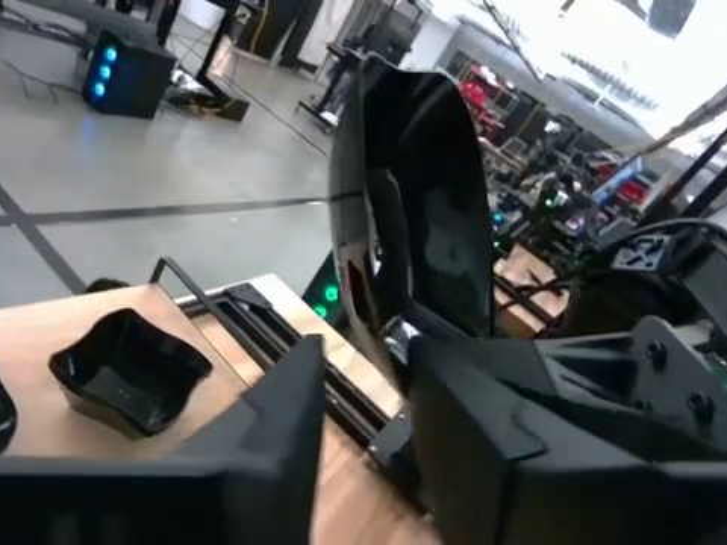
Is the separation between the glossy black mini plate near x=424, y=182 and the camera under 18 cm? True or false?
true

Checking: how far is the spot at pixel x=655, y=456 from the glossy black mini plate near x=424, y=182? (in centimetres)
9.6

Going by depth from the camera, is the spot at pixel x=308, y=173 the nearer one relative to the spot at pixel x=409, y=513? True or false?
false

depth from camera for the spot at pixel x=376, y=486
(in centimetres)
64.6

In this picture, how far from the camera is the spot at pixel x=605, y=462? (in centimetres)
5.7

Does the spot at pixel x=6, y=273 appear closer to the camera than the spot at pixel x=55, y=170 in this picture? True or false?
true

Work out how far the spot at pixel x=655, y=456 is from the camera's viewpoint. (in centimetres)
13.5

